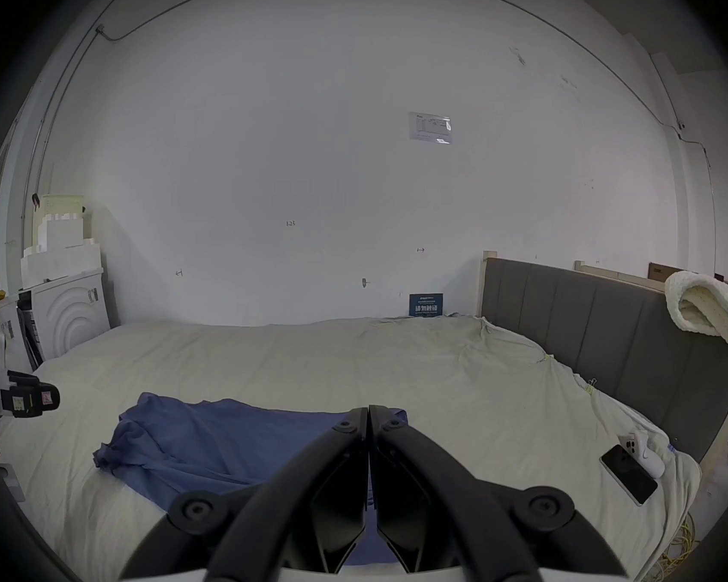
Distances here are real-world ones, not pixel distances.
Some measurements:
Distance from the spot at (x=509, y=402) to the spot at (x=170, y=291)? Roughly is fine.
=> 155 cm
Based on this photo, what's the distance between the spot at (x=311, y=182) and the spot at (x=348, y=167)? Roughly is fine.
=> 18 cm
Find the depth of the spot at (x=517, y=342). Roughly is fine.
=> 72 cm
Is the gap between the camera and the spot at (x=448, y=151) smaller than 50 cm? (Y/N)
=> N
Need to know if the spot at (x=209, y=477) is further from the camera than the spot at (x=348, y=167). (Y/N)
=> N
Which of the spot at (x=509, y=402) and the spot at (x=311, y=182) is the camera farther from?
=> the spot at (x=311, y=182)
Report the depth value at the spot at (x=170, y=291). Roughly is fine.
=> 107 cm
